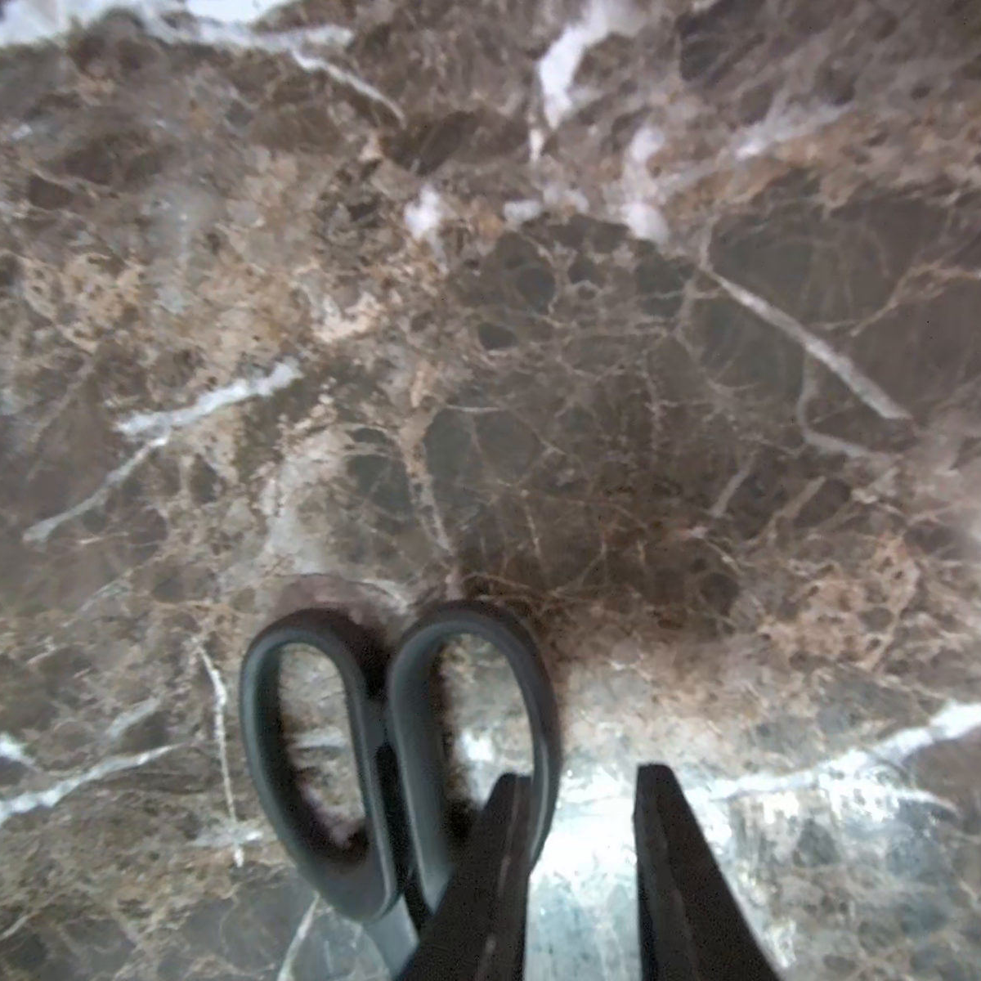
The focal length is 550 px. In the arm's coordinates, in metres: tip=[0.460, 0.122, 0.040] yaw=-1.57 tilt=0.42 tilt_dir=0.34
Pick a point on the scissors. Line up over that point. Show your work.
Scissors: at (378, 876)
Spot straight below the gripper: (591, 734)
Gap right in the picture ≈ -0.046 m
Gap up in the picture ≈ -0.031 m
Picture right, in the arm's axes = (cos(yaw), sin(yaw)) = (cos(-1.57), sin(-1.57)) = (0.001, -1.000)
Picture up, in the arm's axes = (-sin(yaw), cos(yaw)) = (1.000, 0.001)
Move = gap right * picture right + gap up * picture up = -0.046 * (0.001, -1.000) + (-0.031) * (1.000, 0.001) = (-0.031, 0.046) m
New position = tip + move = (0.460, 0.122) + (-0.031, 0.046) = (0.429, 0.168) m
Length of the move = sqrt((-0.031)^2 + 0.046^2) = 0.055 m
Lined up to begin with (within 0.02 m)? 0.055 >= 0.02, so no
